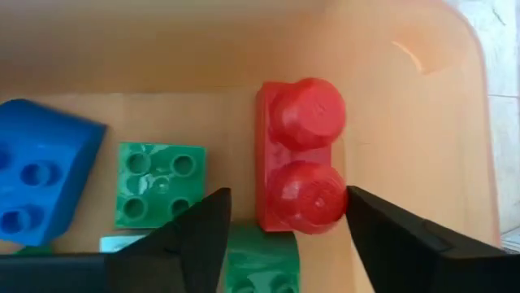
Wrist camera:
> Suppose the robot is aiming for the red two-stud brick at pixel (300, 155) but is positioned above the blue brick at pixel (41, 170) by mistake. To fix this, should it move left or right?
right
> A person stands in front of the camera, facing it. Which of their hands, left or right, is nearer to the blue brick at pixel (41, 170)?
right
